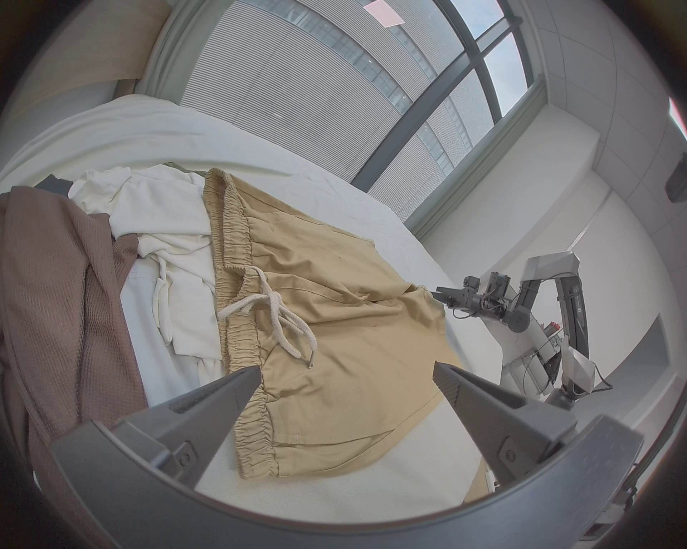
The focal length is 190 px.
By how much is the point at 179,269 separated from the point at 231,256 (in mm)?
51

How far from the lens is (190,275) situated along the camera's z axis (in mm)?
135

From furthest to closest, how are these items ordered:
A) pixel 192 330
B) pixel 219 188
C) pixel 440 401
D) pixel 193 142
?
pixel 193 142, pixel 440 401, pixel 219 188, pixel 192 330

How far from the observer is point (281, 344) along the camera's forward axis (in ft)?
0.560

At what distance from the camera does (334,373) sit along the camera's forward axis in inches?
7.96

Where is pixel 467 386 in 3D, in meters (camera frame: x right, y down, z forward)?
(0.053, 0.047, 0.062)

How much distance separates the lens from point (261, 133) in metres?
0.878

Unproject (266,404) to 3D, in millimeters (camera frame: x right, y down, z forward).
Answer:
(-62, 106, 126)

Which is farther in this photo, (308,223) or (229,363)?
(308,223)

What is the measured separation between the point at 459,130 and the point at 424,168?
1.694 ft

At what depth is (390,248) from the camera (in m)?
0.679

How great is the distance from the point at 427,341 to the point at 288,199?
47.5 cm

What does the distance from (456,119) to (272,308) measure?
1.984m

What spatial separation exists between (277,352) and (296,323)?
0.036 meters

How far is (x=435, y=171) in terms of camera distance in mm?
1544

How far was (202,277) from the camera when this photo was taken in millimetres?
143

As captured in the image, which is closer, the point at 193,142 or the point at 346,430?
the point at 346,430

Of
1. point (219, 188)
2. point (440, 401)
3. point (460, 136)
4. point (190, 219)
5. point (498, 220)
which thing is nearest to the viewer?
point (190, 219)

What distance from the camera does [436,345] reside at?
1.305 ft

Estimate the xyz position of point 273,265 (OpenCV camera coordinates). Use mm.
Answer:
(-76, -10, 198)

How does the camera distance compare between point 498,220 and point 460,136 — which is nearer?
point 460,136

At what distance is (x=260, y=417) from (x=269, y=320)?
93 millimetres

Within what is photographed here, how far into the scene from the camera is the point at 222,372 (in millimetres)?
128
